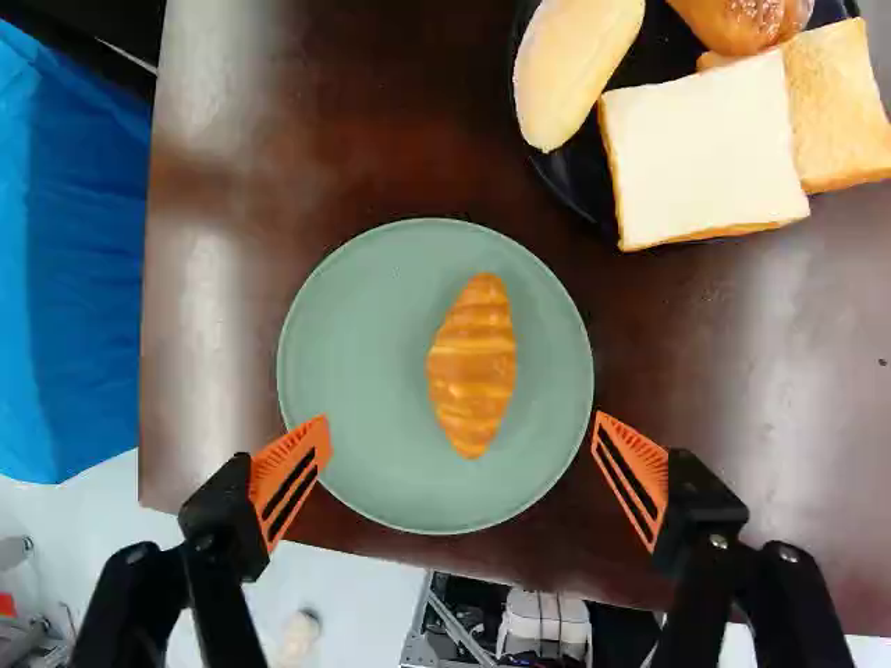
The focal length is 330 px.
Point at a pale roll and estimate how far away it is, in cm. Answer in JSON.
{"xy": [574, 63], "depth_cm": 20.1}
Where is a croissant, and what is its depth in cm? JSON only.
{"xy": [472, 366], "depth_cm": 23.5}
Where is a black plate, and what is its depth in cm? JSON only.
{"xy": [564, 178], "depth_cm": 25.4}
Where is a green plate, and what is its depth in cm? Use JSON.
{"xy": [336, 334], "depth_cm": 28.4}
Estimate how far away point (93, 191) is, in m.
0.62
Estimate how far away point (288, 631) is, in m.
1.16
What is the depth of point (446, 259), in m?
0.27
